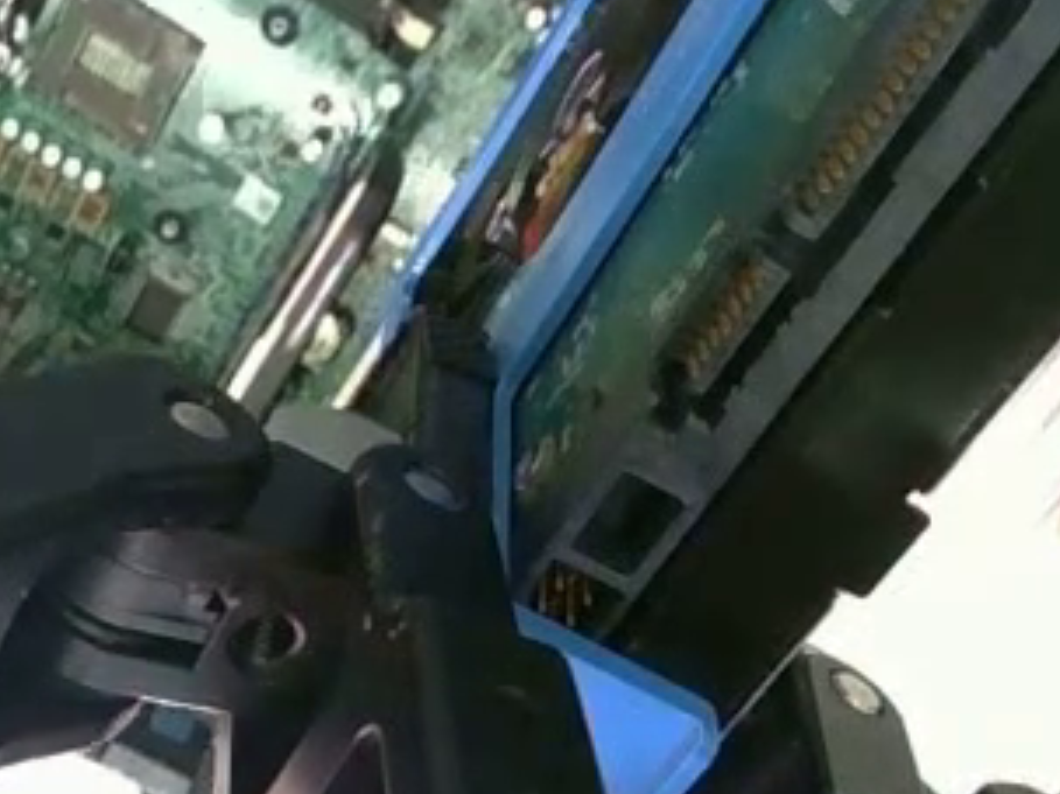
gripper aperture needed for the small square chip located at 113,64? 40 millimetres.
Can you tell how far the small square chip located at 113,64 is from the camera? 422 millimetres.
